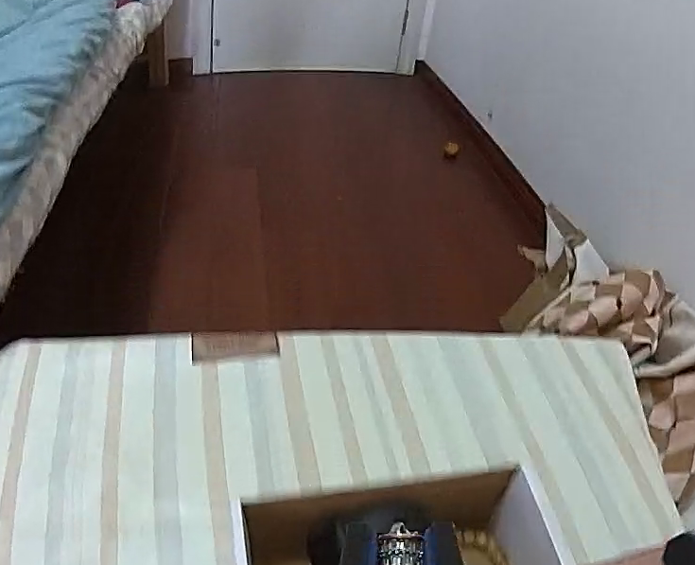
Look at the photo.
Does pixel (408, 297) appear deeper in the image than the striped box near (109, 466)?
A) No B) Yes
B
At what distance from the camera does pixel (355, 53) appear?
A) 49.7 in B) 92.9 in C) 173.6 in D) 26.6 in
B
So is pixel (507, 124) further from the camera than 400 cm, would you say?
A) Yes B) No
B
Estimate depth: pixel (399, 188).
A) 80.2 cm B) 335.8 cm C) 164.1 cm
C
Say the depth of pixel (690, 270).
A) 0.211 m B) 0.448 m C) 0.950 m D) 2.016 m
C
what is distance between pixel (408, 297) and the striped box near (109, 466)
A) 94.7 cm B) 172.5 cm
A
